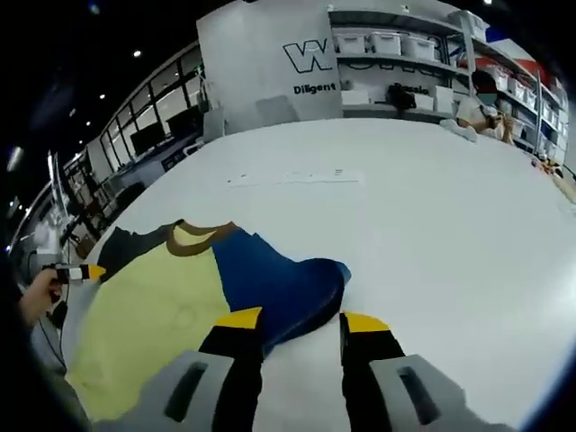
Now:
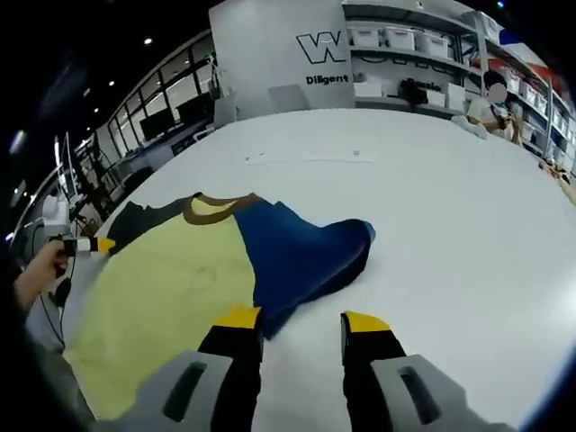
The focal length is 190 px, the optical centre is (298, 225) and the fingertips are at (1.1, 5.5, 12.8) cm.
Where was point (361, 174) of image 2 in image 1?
[343, 195]
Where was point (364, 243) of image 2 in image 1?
[337, 286]
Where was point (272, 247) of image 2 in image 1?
[249, 283]
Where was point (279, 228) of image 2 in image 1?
[256, 261]
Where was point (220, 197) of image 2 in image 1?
[202, 225]
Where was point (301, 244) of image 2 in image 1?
[277, 280]
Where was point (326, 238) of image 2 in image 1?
[301, 275]
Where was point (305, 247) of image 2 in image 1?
[281, 284]
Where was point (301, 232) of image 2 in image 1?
[277, 267]
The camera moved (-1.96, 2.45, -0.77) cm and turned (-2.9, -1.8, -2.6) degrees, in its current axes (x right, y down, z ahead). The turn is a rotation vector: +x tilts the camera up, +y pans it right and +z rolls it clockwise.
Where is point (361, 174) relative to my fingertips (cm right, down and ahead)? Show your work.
In image 1: (343, 195)
Lens distortion: too large to triangulate
Estimated depth ≈ 27.1 cm
Right of the camera ≈ 9.5 cm
Down from the camera ≈ -7.8 cm
From the fingertips = (right, down, depth) - fingertips = (9.5, -7.8, 27.1) - (1.1, 5.5, 12.8) = (8.4, -13.3, 14.3) cm
Between the fingers? no
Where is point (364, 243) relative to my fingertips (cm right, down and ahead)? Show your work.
In image 1: (337, 286)
Lens distortion: small
Without the rotation = (337, 286) rotated by (2.9, 1.8, 2.6) degrees = (340, 278)
Parallax in y = 278 - 243 = 35 px
Pixels from centre = 278 - 225 = 53 px
Depth = (focal length * move down - pixels from centre * move ahead) / parallax = (190 * 2.45 - 53 * (-0.77)) / 35 = (465.5 - (-40.81)) / 35 = 506.31 / 35 = 14.5 cm
Right of the camera ≈ 5.3 cm
Down from the camera ≈ 1.5 cm
From the fingertips = (right, down, depth) - fingertips = (5.3, 1.5, 14.5) - (1.1, 5.5, 12.8) = (4.2, -4.0, 1.7) cm
Between the fingers? no
